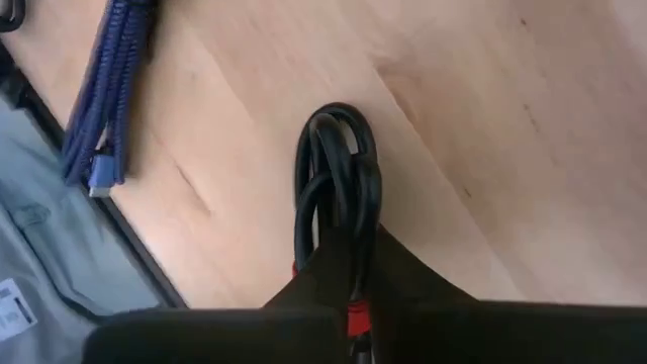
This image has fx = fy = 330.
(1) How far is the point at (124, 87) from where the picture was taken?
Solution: 129 millimeters
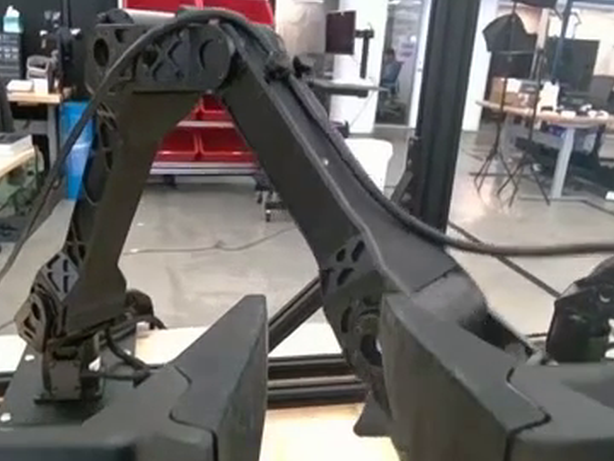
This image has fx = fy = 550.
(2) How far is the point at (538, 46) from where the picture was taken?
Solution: 4718 millimeters
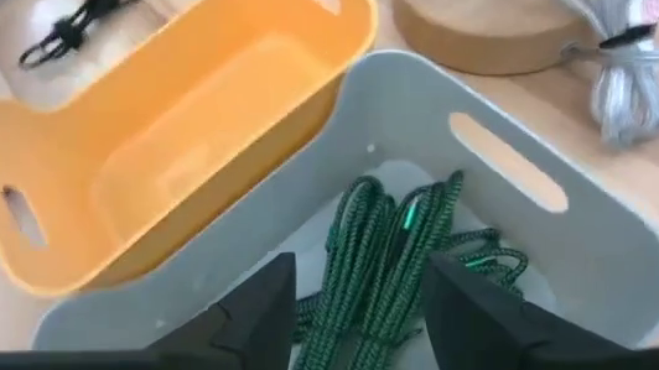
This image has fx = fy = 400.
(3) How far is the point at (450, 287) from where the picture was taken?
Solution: 86 millimeters
